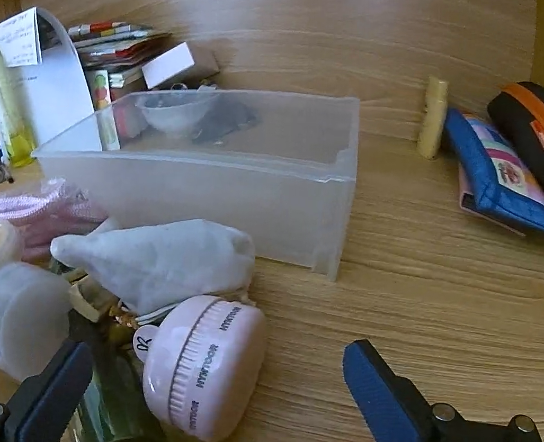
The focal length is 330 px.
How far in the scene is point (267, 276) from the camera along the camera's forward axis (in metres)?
0.217

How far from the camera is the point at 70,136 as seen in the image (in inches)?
10.31

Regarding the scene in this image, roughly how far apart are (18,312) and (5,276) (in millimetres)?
24

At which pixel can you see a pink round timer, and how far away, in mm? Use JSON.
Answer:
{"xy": [206, 369], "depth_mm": 104}

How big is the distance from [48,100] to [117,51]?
0.426 feet

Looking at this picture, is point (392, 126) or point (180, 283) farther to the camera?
point (392, 126)

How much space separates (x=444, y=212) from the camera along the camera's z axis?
28.6 centimetres

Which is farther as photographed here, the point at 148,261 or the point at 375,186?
the point at 375,186

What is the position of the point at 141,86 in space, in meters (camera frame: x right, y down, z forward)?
(-0.158, -0.177, 0.371)

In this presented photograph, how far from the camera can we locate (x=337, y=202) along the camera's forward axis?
0.589 feet

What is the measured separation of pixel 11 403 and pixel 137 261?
0.080m

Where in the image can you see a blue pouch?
(502, 179)

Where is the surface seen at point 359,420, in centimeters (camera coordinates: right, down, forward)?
(4.8, 9.7, 13.9)

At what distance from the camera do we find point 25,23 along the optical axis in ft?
0.770

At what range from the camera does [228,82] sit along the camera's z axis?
16.62 inches

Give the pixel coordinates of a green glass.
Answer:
(116, 422)

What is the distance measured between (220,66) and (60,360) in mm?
421

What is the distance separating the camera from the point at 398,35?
0.337m

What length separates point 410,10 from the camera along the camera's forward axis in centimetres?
31.3

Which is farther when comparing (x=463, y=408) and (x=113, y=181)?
(x=113, y=181)
